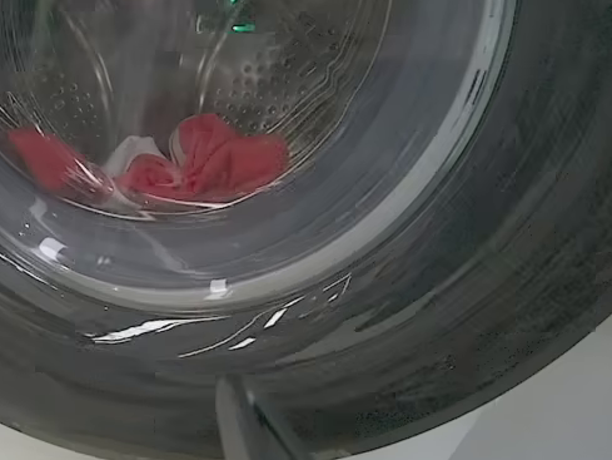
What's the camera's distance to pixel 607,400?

1.049 meters

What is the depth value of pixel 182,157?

0.440 meters

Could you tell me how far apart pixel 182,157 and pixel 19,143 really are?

0.116 meters

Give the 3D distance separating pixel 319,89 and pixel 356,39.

0.037 meters

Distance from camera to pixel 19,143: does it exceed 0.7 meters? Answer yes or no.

no

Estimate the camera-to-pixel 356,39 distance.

0.386 meters

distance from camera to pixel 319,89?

0.409 meters

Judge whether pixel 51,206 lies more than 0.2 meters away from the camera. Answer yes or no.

yes

